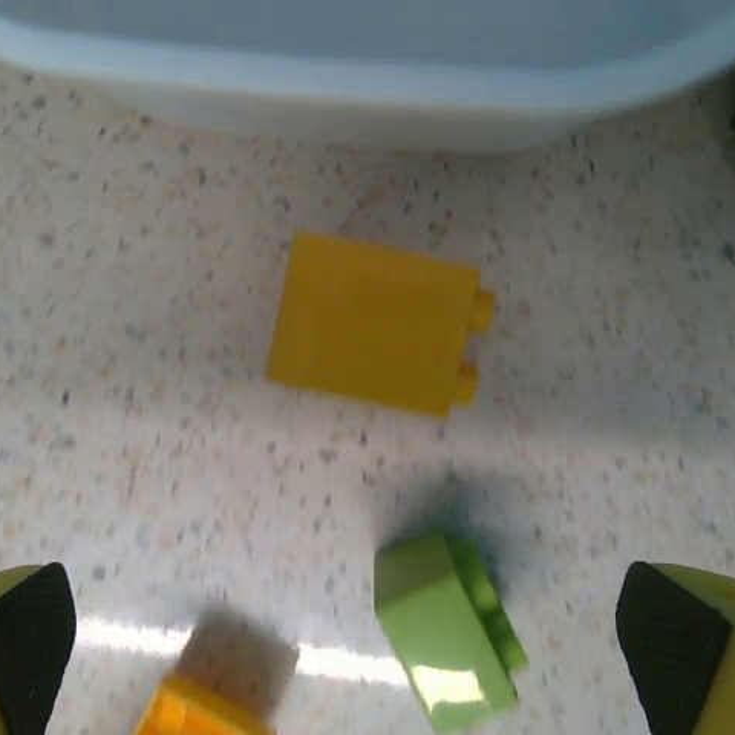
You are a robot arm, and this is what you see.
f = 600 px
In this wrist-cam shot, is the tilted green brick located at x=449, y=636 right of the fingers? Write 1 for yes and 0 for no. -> 1
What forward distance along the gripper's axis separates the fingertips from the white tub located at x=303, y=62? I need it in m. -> Approximately 0.028 metres.
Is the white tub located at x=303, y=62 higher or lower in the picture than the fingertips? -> Higher.
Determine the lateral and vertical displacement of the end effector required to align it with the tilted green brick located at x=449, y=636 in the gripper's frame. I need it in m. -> 0.022 metres to the right; 0.032 metres down.
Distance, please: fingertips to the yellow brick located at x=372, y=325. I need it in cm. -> approx 5.3 centimetres
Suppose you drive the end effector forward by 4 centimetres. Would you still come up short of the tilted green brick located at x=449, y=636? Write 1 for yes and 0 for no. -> 0
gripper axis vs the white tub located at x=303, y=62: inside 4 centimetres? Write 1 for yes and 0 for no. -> 0
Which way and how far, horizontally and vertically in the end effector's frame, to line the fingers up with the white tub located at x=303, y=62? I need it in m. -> 0.006 metres to the left; 0.074 metres up.
